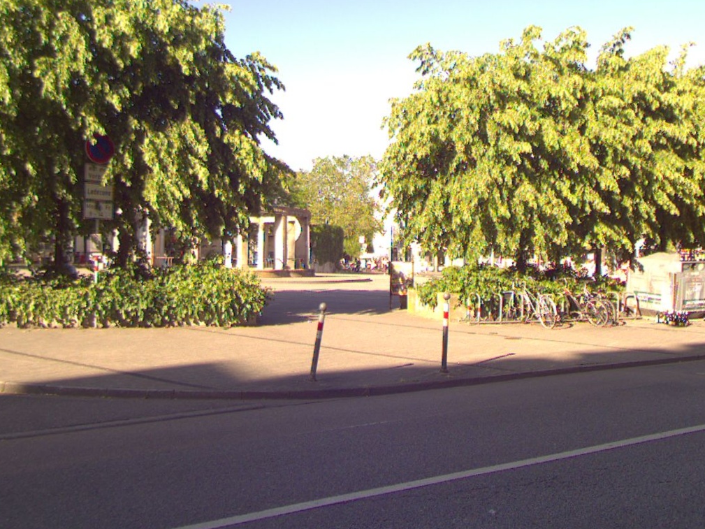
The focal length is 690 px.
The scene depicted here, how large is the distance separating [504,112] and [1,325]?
11032 millimetres

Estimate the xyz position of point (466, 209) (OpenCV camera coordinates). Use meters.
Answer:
(2.59, -1.20, 15.61)

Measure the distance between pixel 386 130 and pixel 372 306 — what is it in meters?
4.40

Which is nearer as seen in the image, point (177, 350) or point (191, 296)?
point (177, 350)

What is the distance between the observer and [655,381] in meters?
8.86

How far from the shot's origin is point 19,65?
1274 centimetres

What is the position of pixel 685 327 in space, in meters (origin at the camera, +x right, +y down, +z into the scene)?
(7.22, 1.30, 14.98)

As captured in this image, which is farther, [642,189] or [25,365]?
[642,189]

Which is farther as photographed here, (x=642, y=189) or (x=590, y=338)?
(x=642, y=189)

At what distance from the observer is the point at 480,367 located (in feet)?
31.9

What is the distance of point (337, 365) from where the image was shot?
9566 millimetres

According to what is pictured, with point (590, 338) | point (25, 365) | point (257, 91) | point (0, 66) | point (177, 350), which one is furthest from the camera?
point (257, 91)

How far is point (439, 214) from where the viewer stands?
16683 millimetres

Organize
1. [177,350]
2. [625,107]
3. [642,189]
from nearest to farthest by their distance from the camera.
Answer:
1. [177,350]
2. [625,107]
3. [642,189]

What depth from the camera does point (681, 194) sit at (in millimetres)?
17445

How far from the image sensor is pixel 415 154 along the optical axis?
16690 millimetres

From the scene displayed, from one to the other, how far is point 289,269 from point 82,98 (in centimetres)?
2325

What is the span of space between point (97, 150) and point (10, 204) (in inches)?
73.5

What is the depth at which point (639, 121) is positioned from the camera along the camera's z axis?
17.5m

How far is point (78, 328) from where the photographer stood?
12.8m

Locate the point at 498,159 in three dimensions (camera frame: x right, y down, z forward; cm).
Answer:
(334, -231, 1572)

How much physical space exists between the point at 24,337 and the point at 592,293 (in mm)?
11808

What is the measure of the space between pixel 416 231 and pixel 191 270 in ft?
20.7
